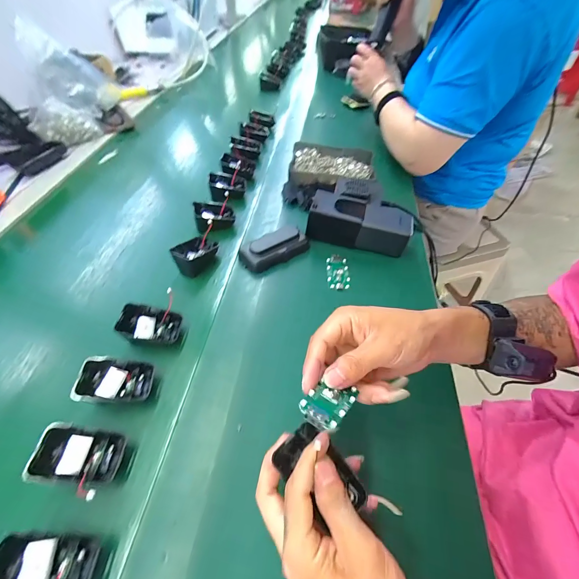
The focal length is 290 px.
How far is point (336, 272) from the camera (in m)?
0.434
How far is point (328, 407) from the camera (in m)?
0.221
